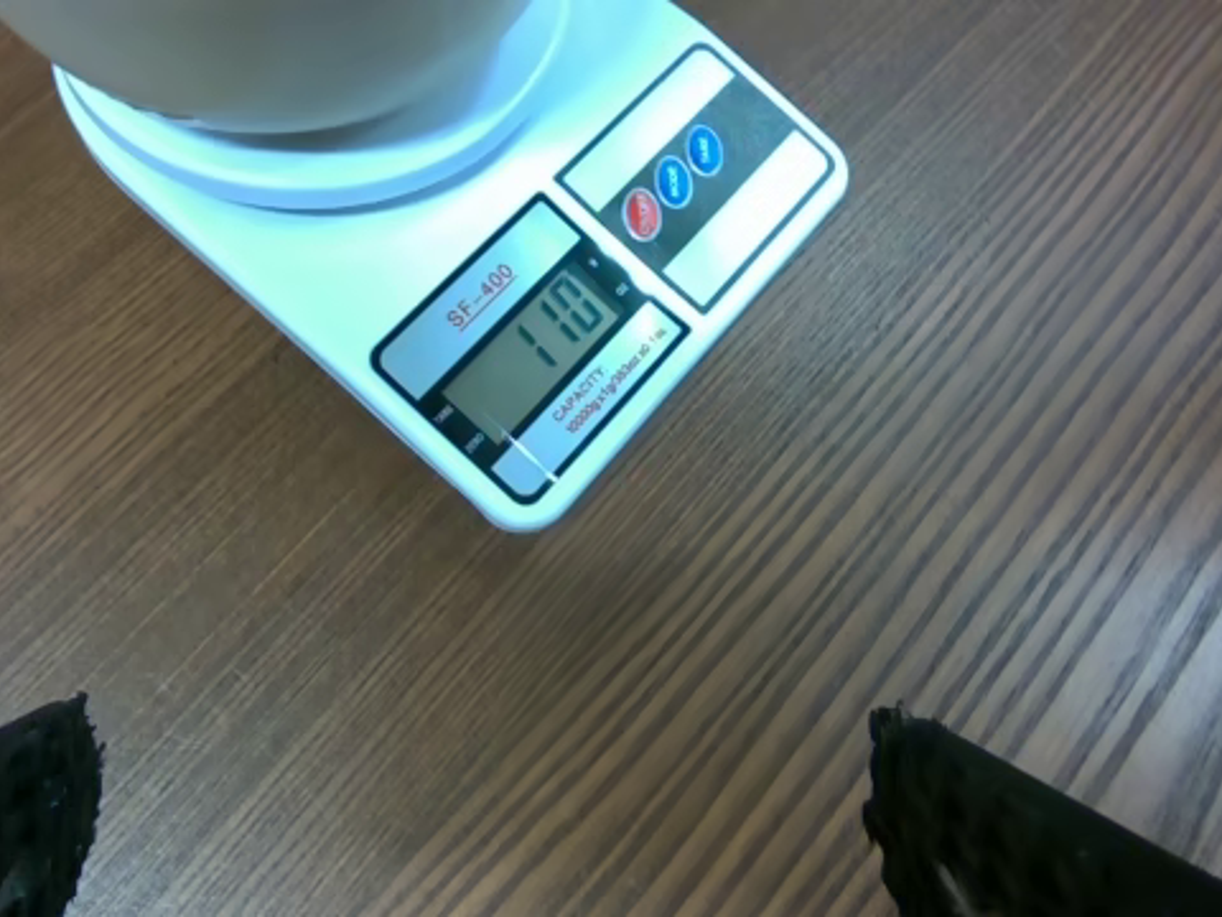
Q: width of the display at (558, 327) less than 0.031 meters?
A: yes
Q: If the display at (558, 327) had to go to where the scale at (507, 245) is, what would the move be in the camera's left/right, up/down and forward/back directions? [metres]
A: left by 0.013 meters, then up by 0.022 meters, then forward by 0.003 meters
